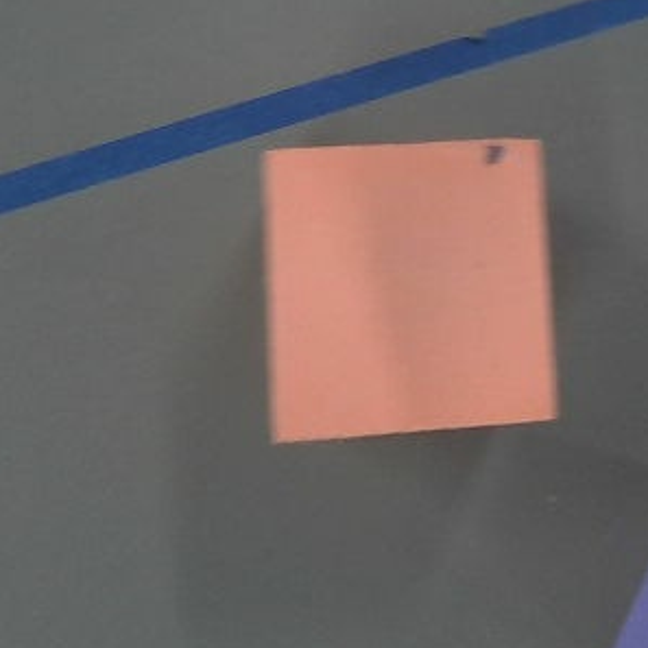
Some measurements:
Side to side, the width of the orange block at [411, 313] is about 6.0cm.
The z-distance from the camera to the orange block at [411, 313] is 21.6cm.
